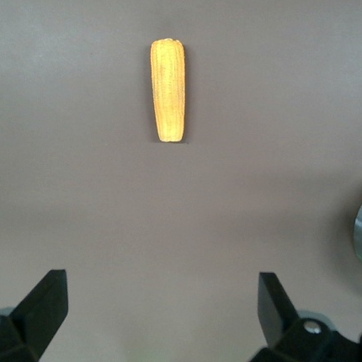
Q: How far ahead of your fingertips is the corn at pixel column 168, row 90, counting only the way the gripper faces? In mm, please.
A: About 339 mm
